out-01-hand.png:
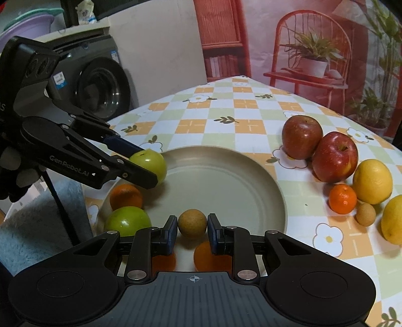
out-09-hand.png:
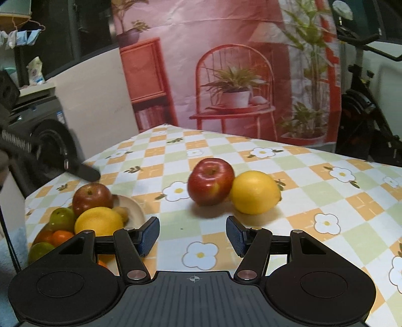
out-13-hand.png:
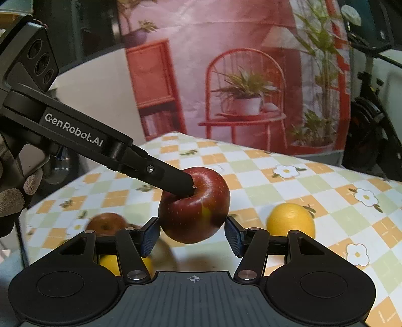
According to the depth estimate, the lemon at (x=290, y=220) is 0.177 m from the camera.
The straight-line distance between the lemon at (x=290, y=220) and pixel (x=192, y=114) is 0.749 m.
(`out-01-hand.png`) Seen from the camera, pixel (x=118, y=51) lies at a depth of 1.016 m.
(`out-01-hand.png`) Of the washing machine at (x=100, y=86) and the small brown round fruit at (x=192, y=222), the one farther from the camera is the washing machine.
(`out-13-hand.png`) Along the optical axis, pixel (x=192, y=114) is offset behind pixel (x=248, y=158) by 0.425 m.
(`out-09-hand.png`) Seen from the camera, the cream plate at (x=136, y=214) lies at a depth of 0.243 m.
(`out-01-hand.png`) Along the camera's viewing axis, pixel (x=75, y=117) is 0.172 m out.
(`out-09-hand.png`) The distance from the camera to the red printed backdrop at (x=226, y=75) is 0.794 m.
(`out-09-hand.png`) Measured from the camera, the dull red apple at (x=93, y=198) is 0.228 m away.
